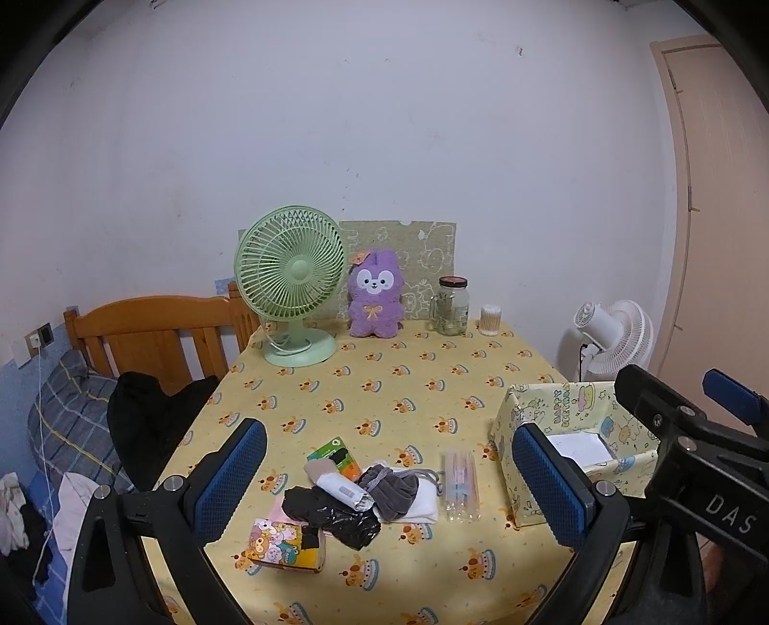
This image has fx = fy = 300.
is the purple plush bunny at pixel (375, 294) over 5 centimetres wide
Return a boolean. true
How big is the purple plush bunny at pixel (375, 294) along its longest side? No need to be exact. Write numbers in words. twenty-two centimetres
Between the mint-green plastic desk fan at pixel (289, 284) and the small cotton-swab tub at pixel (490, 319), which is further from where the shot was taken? the small cotton-swab tub
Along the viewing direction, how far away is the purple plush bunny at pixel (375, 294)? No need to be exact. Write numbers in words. seventy centimetres
